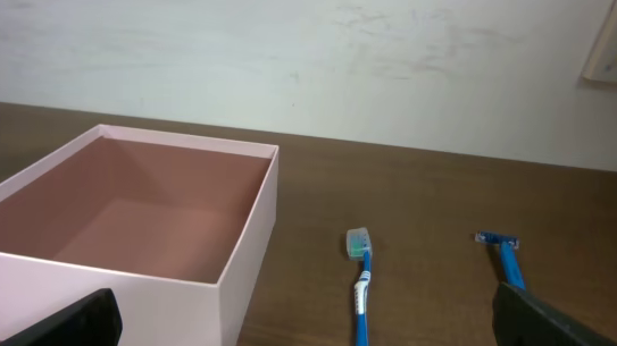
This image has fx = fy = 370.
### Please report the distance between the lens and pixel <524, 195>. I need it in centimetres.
approximately 51.6 cm

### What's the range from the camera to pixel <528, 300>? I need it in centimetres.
approximately 8.0 cm

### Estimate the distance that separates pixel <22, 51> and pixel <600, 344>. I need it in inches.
approximately 31.8 in

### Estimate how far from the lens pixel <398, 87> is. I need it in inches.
approximately 22.9 in

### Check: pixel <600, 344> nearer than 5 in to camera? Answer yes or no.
yes

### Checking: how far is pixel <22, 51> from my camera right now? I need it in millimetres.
approximately 612 mm

